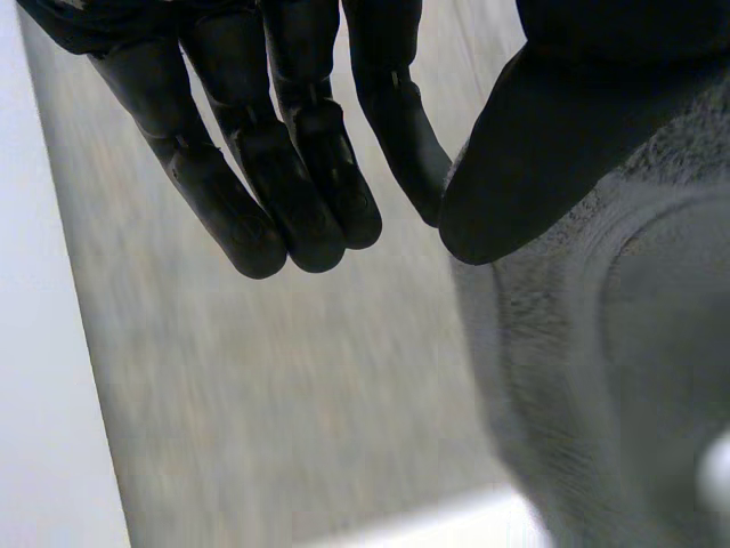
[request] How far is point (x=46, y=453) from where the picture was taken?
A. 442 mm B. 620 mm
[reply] A. 442 mm
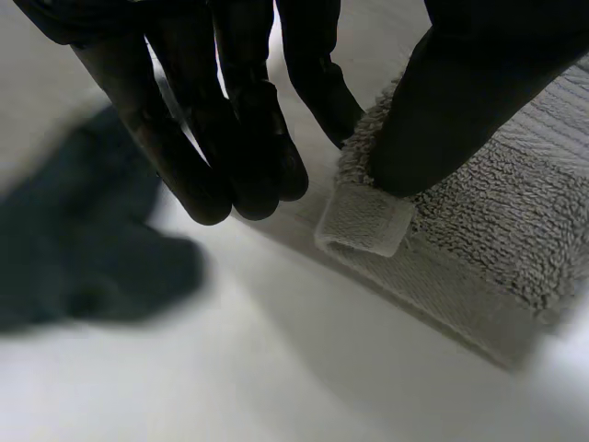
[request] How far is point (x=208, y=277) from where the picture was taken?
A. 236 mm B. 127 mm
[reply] A. 236 mm
